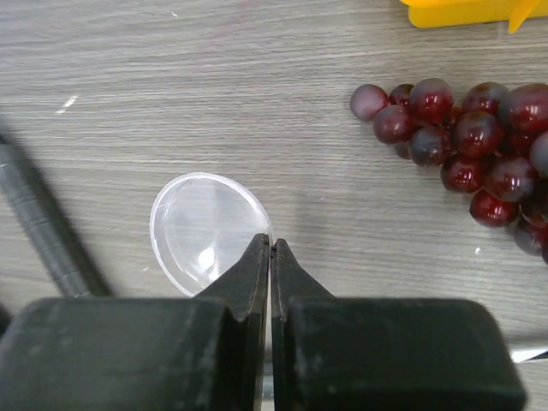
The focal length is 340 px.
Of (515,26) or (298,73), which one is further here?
(298,73)

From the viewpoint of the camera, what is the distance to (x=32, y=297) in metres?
0.279

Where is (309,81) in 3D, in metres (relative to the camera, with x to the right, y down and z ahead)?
(0.022, -0.078, 0.212)

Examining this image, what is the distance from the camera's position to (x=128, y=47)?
24.9cm

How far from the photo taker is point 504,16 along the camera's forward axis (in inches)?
6.76

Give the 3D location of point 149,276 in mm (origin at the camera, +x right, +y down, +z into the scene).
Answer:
(-93, 53, 247)

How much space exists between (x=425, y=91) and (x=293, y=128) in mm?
82

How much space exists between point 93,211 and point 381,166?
0.707 ft

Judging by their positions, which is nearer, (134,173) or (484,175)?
(484,175)

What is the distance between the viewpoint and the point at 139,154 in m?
0.248

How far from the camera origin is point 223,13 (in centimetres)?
22.7

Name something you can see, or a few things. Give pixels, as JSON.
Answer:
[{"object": "clear round lid", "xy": [206, 232]}]

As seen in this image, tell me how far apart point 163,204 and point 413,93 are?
0.136 metres

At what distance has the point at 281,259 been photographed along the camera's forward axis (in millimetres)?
113

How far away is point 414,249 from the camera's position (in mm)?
196

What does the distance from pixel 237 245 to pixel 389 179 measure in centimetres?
9.8

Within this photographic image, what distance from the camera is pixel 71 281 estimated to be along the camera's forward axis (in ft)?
0.792

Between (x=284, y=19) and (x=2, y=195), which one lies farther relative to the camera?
(x=2, y=195)
